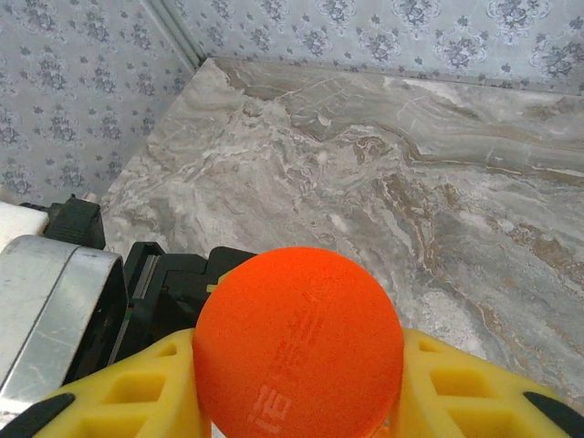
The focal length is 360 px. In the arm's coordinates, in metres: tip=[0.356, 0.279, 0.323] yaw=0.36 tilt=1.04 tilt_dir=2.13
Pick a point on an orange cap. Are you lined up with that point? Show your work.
Orange cap: at (298, 341)
Where the gripper would land if lowered straight down: (297, 354)
Gap right in the image ≈ 0.004 m
Gap up in the image ≈ 0.000 m
Image right, in the arm's axes = (cos(yaw), sin(yaw)) = (cos(0.36), sin(0.36)) = (0.936, 0.352)
Image up, in the arm's axes = (-sin(yaw), cos(yaw)) = (-0.352, 0.936)
Move = gap right × image right + gap up × image up = 0.004 × (0.936, 0.352) + 0.000 × (-0.352, 0.936) = (0.004, 0.001) m
Goal = tip + move = (0.356, 0.279) + (0.004, 0.001) = (0.360, 0.280) m
Distance to move = √(0.004² + 0.001²) = 0.004 m
Lined up (within 0.02 m)? 0.004 < 0.02, so yes
